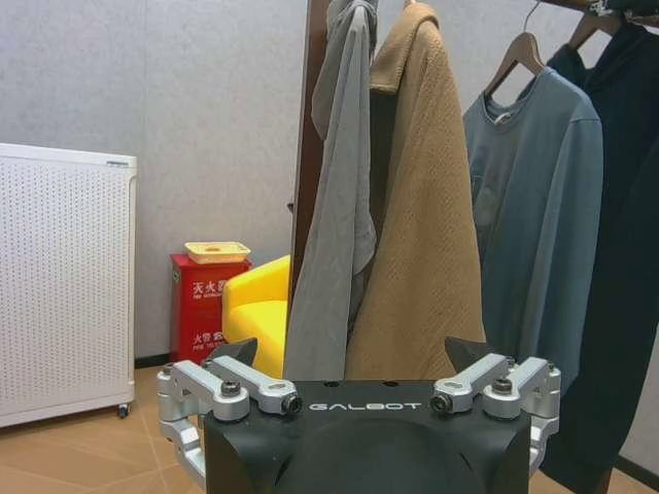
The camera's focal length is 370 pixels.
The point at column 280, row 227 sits 6.1 feet from the camera.
